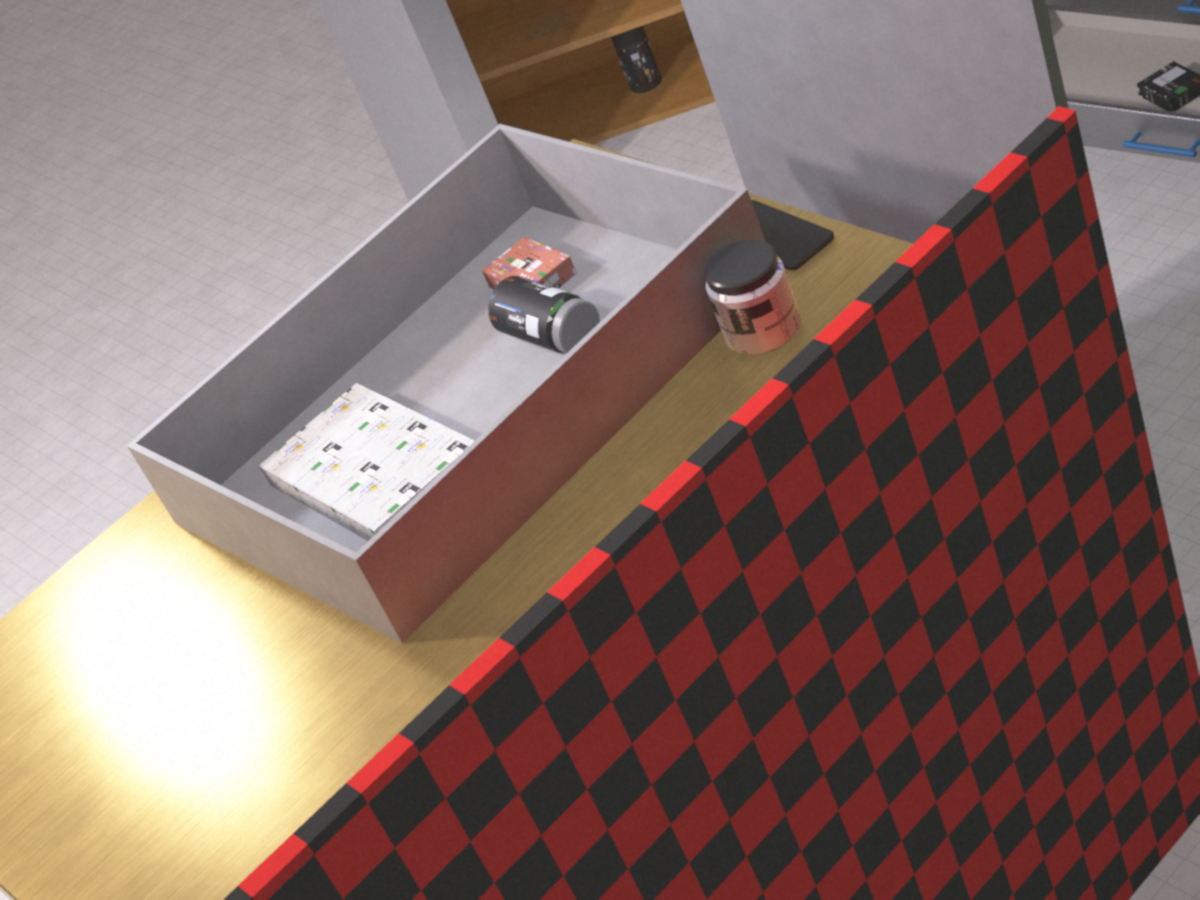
Q1. Determine the additional camera distance of pixel (120, 465) over the jar seen at (751, 297). Answer in m. No need to be exact. Return JSON.
A1. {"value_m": 1.7}

Q2. Find the distance between the book seen at (363, 460) and the camera. Answer in m. No need to be exact. Return JSON.
A2. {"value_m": 2.3}

Q3. Given 4 m, is the box seen at (531, 265) nearer the camera than that? Return JSON.
A3. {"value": true}

Q4. Of the two, pixel (745, 352) and pixel (1159, 77), which one is farther back? Return JSON.
A4. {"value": "pixel (1159, 77)"}

Q5. What's the extra depth of pixel (137, 419) beyond pixel (455, 553)? Answer in m. No need to be exact. Return JSON.
A5. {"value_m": 1.9}

Q6. Q: distance between pixel (455, 553) and the jar seen at (751, 297)? Answer in m. No need to be exact. Return JSON.
A6. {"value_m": 0.4}

Q7. How much distance separates the camera from pixel (844, 215)? Answer in m. No need to be exact. Return JSON.
A7. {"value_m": 2.9}

